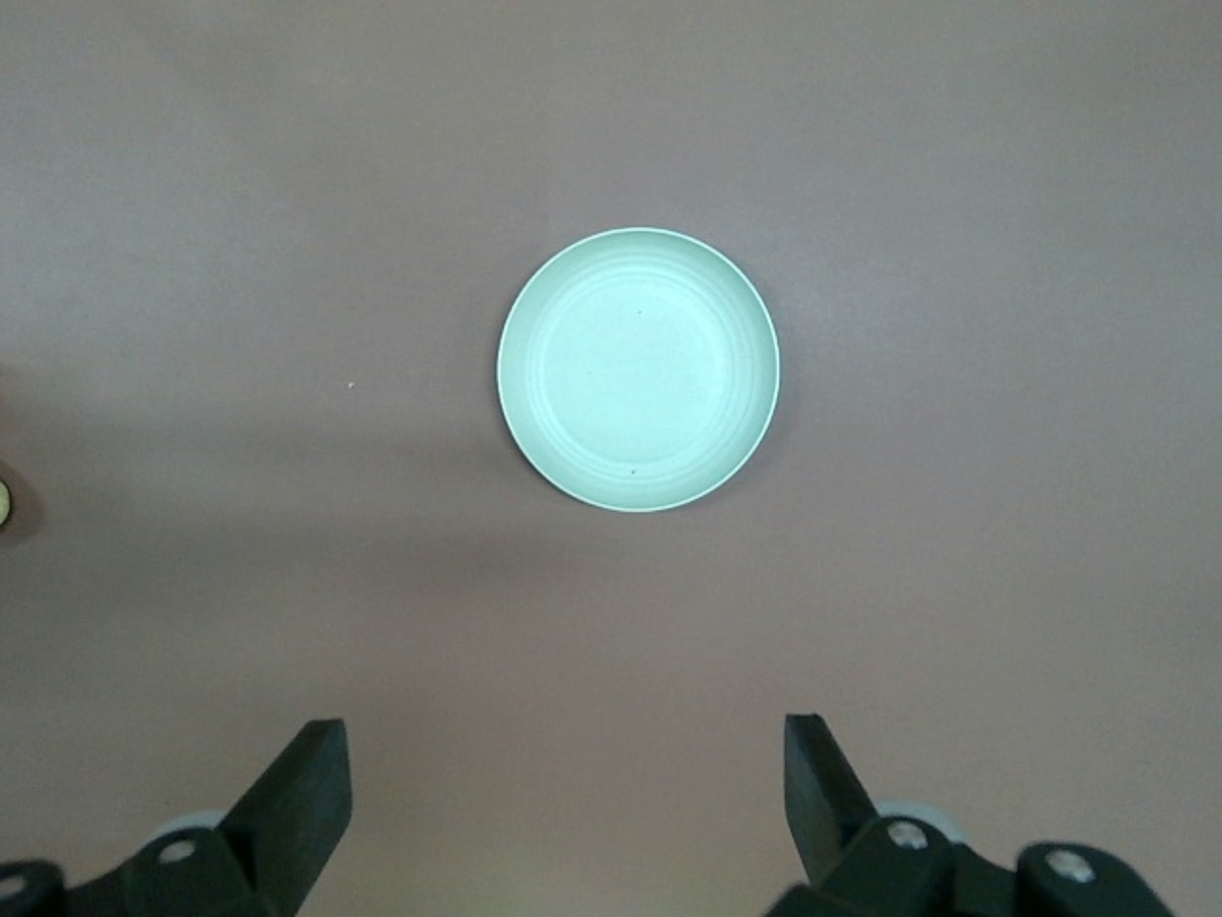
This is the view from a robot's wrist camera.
[request] Looking at the picture, what's the actual width of the pale green plate seen at (638, 363)?
[1] 225 millimeters [2] 146 millimeters [3] 347 millimeters
[reply] 1
